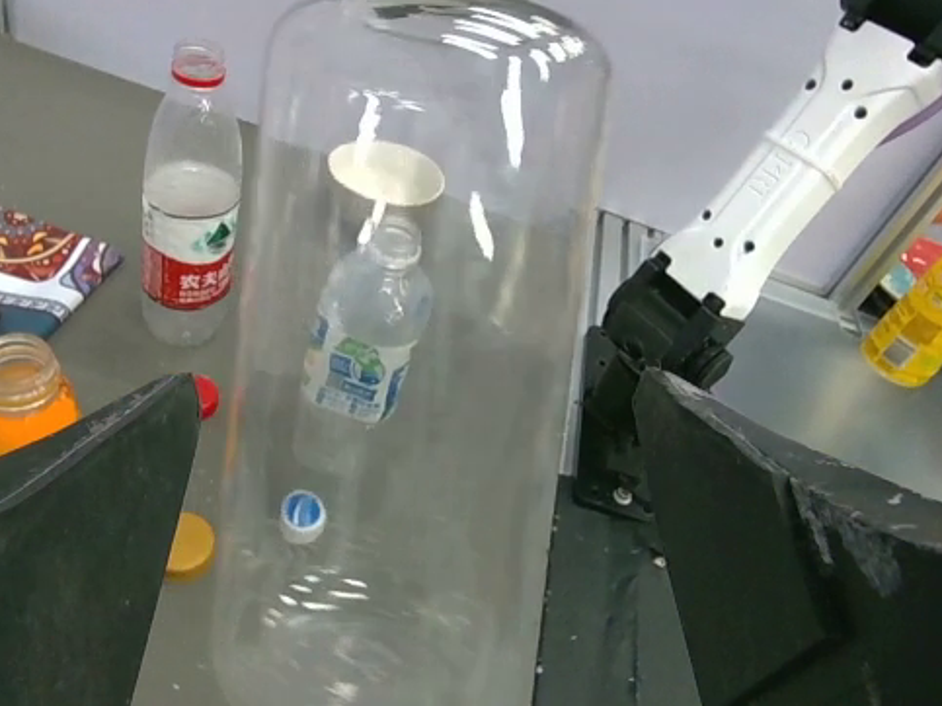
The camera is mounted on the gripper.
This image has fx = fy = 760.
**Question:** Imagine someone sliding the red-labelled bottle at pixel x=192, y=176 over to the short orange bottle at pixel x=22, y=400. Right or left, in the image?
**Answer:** left

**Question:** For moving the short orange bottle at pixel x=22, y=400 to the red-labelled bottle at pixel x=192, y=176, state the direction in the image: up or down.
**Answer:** up

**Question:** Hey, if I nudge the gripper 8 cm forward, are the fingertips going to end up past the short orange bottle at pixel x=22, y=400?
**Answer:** no

